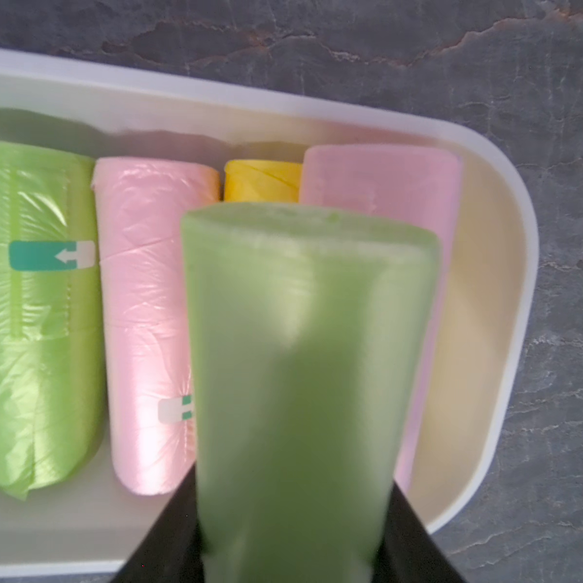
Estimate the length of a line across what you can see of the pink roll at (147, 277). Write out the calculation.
True size ≈ 12.6 cm
Opposite edges: (128, 487), (158, 159)
Size in the image = √((158 - 128)² + (487 - 159)²) = 329 px
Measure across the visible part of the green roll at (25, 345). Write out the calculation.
True size ≈ 12.4 cm
Opposite edges: (15, 144), (33, 488)
Size in the image = √((33 - 15)² + (488 - 144)²) = 344 px
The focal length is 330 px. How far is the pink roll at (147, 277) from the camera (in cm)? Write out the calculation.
Distance from the camera = focal length × true size / size in the image = 330 × 12.6 / 329 = 12.6 cm
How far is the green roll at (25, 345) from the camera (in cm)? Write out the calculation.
Distance from the camera = focal length × true size / size in the image = 330 × 12.4 / 344 = 11.9 cm
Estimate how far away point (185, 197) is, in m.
0.123
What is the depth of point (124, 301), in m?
0.123
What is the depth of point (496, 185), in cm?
12.1
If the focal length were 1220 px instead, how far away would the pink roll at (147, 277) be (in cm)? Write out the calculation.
Distance from the camera = focal length × true size / size in the image = 1220 × 12.6 / 329 = 46.7 cm
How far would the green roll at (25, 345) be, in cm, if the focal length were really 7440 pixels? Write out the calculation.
Distance from the camera = focal length × true size / size in the image = 7440 × 12.4 / 344 = 268.2 cm
